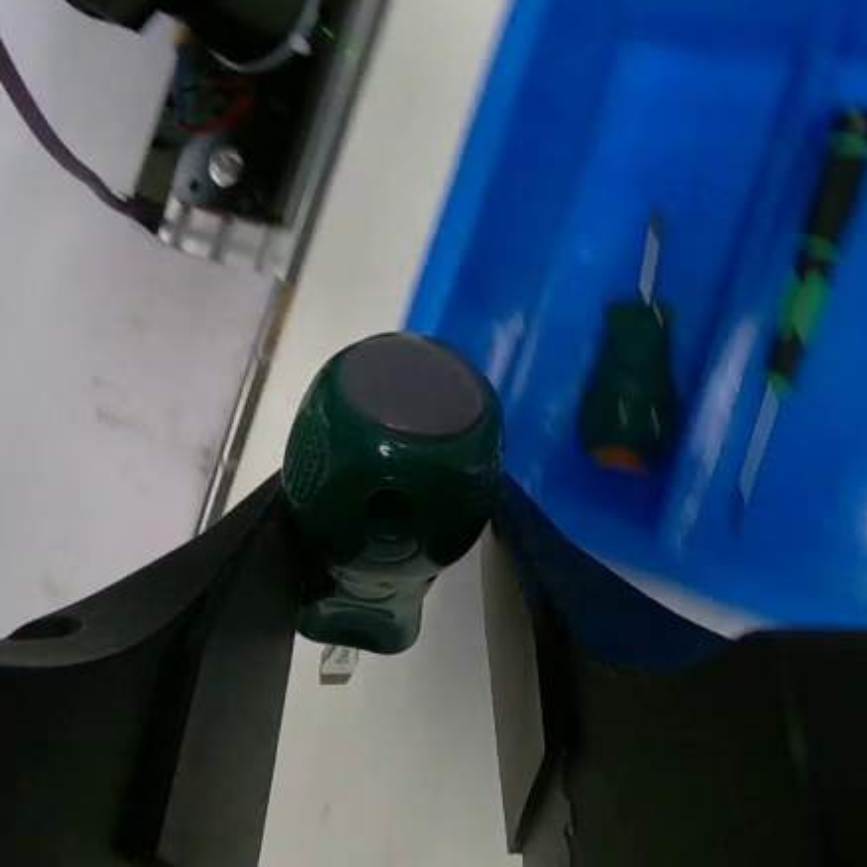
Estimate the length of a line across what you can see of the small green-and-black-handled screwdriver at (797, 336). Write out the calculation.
Actual size ≈ 13.7 cm
Edge pixels: (752, 493), (863, 109)
Size in the image = √((863 - 752)² + (493 - 109)²) = 400 px
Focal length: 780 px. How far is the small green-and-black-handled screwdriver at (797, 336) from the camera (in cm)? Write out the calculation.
Depth = focal length × actual size / size in the image = 780 × 13.7 / 400 = 26.7 cm
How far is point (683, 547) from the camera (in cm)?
27.9
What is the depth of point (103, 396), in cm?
41.6
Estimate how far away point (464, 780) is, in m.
0.31
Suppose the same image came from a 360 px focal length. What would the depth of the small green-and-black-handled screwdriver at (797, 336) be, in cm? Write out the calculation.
Depth = focal length × actual size / size in the image = 360 × 13.7 / 400 = 12.3 cm
